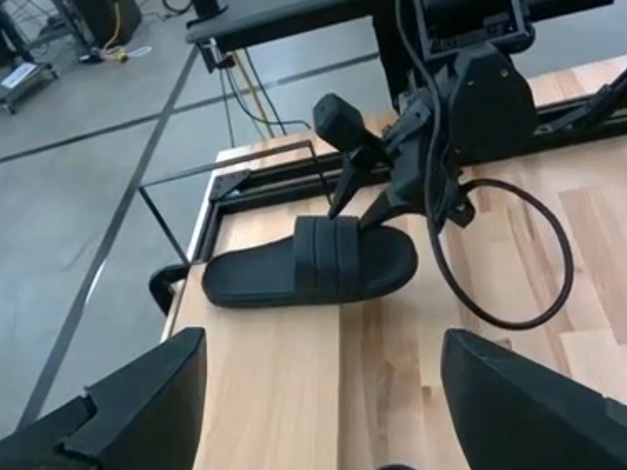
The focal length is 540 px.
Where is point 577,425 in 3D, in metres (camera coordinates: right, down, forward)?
(0.033, 0.024, 0.068)

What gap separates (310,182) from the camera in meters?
0.797

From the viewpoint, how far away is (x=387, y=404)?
519mm

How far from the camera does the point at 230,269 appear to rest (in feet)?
1.999

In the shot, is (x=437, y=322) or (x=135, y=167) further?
(x=135, y=167)

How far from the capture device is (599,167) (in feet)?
2.182

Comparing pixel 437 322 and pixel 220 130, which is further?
pixel 220 130

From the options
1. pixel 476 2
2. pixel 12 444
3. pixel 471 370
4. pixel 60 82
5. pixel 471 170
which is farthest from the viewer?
pixel 60 82

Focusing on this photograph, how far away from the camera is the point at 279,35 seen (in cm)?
101.2

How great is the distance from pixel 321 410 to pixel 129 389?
438 mm

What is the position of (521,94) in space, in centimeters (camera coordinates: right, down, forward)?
(14.7, -10.0, 39.9)

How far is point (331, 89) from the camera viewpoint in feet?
9.298

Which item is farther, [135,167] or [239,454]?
[135,167]

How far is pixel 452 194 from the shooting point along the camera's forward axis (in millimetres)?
458

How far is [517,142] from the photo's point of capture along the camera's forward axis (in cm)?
41.2

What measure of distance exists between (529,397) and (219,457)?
456mm

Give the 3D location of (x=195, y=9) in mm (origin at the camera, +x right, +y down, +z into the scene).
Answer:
(-230, -439, 1050)

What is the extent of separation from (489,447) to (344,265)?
1.468ft

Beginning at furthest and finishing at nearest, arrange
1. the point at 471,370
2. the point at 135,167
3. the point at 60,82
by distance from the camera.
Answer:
the point at 60,82 > the point at 135,167 > the point at 471,370

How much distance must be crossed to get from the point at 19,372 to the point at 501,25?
2108mm

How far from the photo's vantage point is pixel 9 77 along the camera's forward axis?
412.6 cm

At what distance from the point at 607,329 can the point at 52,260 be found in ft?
7.988

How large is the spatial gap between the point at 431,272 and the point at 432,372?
5.15 inches
